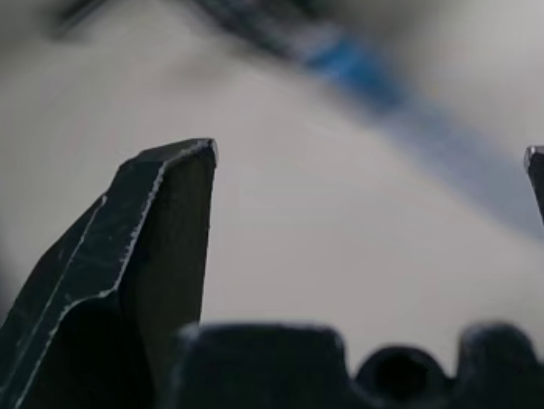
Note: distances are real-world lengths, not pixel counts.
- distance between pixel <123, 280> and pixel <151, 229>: 0.4 inches
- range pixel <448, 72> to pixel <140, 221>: 6.3 inches
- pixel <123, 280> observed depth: 2.6 inches
